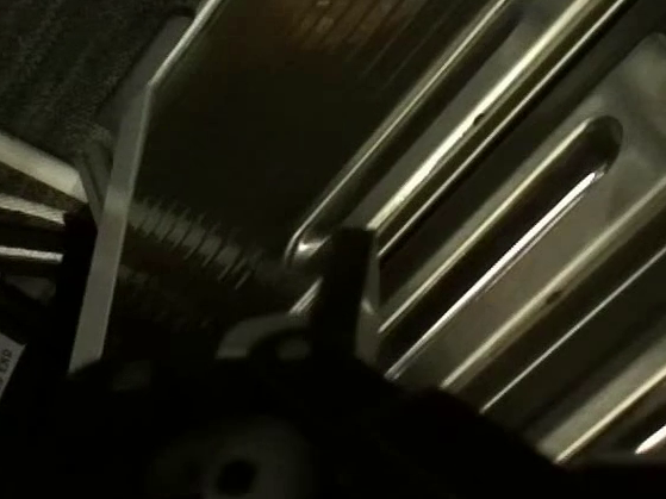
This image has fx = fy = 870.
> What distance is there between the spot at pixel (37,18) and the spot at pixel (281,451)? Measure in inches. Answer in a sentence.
Going straight from the spot at pixel (37,18) to the spot at pixel (281,451) covers 43.0 in.
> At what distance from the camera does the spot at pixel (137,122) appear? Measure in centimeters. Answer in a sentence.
The distance from the camera to the spot at pixel (137,122) is 86.2 cm.
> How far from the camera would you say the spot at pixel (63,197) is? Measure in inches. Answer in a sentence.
The spot at pixel (63,197) is at a depth of 49.5 in.
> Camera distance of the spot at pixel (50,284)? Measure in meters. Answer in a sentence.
Looking through the camera, the spot at pixel (50,284) is about 1.371 m away.
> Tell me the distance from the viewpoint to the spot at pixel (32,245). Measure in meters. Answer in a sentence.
The spot at pixel (32,245) appears at a camera distance of 1.287 m.
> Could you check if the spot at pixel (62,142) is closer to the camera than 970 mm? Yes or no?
No
